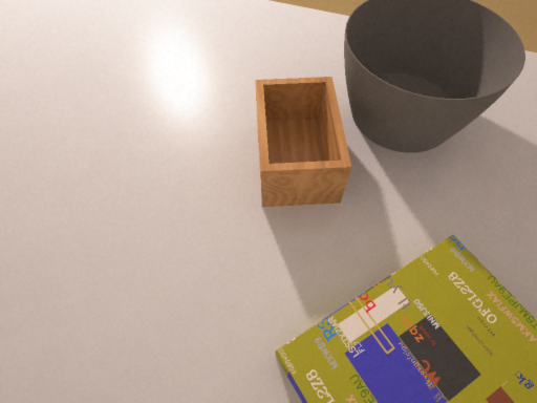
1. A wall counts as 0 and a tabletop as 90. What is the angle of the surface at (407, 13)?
Approximately 10 deg
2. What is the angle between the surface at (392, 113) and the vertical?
Approximately 12 deg
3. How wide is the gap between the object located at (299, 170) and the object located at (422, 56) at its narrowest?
Approximately 1.3 centimetres
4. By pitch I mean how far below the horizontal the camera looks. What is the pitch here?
Approximately 58 deg
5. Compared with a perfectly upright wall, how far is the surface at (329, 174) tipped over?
Approximately 0 deg
